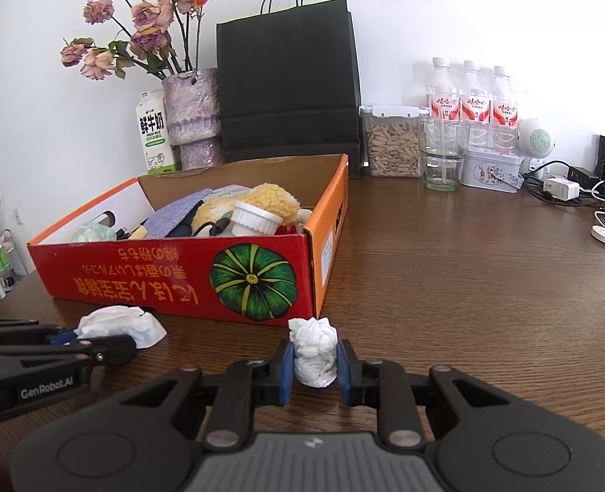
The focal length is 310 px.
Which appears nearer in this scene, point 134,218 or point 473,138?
point 134,218

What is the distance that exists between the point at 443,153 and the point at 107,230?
19.17 inches

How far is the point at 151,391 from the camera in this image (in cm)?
7.2

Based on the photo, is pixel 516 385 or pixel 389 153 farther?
pixel 389 153

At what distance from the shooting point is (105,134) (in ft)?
2.473

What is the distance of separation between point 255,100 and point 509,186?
0.470 m

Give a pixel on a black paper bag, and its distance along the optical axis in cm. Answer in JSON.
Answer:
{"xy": [288, 84], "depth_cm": 49.4}

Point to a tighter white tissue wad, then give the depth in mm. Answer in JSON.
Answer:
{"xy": [315, 372], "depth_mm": 131}

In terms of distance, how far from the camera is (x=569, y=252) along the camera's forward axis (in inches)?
10.09

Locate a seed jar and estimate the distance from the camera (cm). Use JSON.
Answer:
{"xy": [393, 143], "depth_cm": 49.6}

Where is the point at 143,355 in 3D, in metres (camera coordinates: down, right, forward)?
(0.077, -0.117, 0.195)

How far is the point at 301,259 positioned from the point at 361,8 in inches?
22.90

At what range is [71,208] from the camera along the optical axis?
932 mm

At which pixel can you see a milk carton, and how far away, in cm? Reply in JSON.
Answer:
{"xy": [152, 134], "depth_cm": 61.1}

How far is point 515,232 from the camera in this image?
0.306 meters

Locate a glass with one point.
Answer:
(442,162)

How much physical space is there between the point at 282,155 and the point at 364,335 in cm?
42.9

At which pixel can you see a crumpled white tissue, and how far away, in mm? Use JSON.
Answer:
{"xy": [123, 325], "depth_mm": 188}

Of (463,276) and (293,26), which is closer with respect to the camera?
(463,276)

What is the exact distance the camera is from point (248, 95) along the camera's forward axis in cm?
51.8

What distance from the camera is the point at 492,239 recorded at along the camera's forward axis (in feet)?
0.974

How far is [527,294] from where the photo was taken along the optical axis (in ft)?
0.680

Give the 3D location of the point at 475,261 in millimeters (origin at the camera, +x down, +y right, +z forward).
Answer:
(12, 164, 262)
